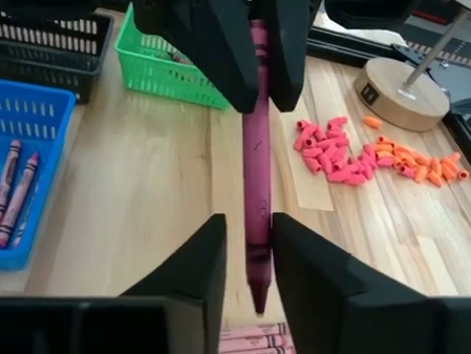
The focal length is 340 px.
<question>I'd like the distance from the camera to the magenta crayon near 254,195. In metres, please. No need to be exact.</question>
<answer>0.10 meters.</answer>
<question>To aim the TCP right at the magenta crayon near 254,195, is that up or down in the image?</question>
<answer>Up.</answer>
